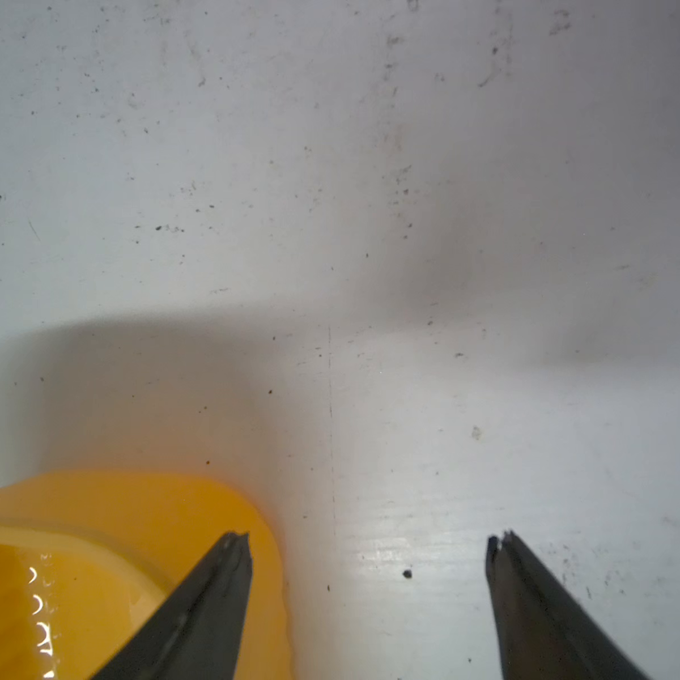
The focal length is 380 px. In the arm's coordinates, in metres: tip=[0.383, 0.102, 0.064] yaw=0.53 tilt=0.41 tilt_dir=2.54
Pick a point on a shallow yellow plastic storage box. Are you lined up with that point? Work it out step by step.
Shallow yellow plastic storage box: pixel (9, 586)
Where the gripper would land: (390, 457)
Error right in the picture ≈ -0.184 m
Error up in the picture ≈ -0.072 m
Picture right, in the arm's axes = (cos(yaw), sin(yaw)) = (cos(0.53), sin(0.53)) = (0.863, 0.506)
Picture up, in the arm's axes = (-sin(yaw), cos(yaw)) = (-0.506, 0.863)
Move = error right × picture right + error up × picture up = -0.184 × (0.863, 0.506) + (-0.072) × (-0.506, 0.863) = (-0.122, -0.155) m
Goal = tip + move = (0.383, 0.102) + (-0.122, -0.155) = (0.261, -0.053) m
Length of the move = √((-0.122)² + (-0.155)²) = 0.197 m
Lined up (within 0.02 m)? 0.197 ≥ 0.02, so no
